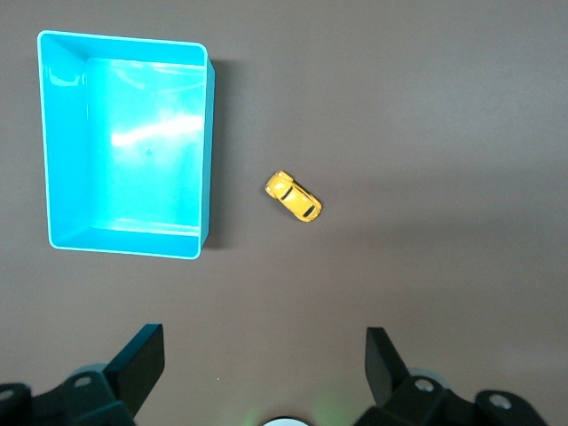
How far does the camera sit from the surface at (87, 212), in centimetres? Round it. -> 62 cm
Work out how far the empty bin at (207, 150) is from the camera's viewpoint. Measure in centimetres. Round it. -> 56 cm
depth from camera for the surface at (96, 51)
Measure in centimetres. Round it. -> 54 cm
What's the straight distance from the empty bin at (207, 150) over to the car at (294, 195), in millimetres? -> 163 mm
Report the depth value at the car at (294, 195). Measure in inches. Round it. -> 23 in
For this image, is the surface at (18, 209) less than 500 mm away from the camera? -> no
